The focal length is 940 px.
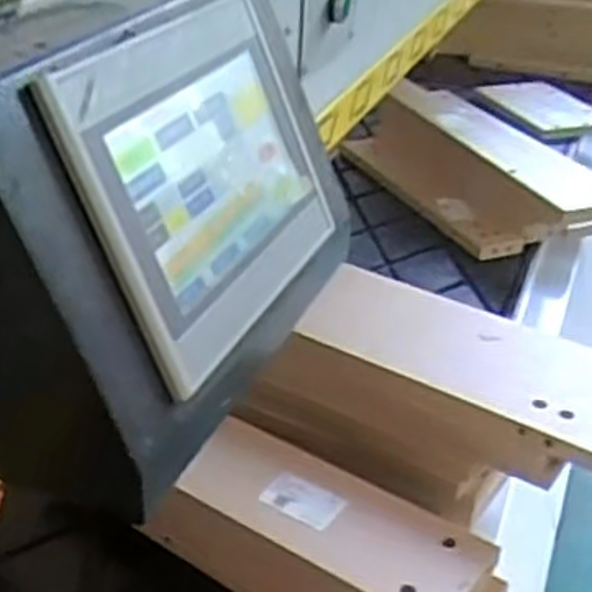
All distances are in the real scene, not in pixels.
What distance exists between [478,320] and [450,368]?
0.335ft

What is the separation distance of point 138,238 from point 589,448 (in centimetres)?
45.7

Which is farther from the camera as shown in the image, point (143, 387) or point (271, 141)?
point (271, 141)

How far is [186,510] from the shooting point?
0.722 m

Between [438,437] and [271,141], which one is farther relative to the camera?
[438,437]

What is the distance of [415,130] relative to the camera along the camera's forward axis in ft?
4.993

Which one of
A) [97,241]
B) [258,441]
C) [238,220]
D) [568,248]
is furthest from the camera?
[568,248]

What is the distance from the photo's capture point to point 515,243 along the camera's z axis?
1.267m

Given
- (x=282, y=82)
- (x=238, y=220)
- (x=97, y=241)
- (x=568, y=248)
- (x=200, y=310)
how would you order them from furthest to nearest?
(x=568, y=248), (x=282, y=82), (x=238, y=220), (x=200, y=310), (x=97, y=241)

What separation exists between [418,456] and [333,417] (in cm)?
8.5

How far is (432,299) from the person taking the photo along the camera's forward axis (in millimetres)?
895

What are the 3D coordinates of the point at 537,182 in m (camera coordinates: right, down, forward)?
(0.367, -0.172, 1.469)

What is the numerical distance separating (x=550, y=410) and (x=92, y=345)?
0.471 metres

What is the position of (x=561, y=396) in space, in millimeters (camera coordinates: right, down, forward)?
(212, 80, 765)

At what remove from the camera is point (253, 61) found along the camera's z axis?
0.516 m

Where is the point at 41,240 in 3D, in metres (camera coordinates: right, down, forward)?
(-0.098, -0.021, 0.359)

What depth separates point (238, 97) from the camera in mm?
501

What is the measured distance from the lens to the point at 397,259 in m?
1.258

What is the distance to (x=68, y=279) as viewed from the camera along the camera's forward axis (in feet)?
1.208

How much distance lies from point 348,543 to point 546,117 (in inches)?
47.69

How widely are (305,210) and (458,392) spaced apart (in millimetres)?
282

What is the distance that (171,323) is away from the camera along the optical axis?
0.411 m

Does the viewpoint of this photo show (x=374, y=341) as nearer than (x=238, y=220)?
No
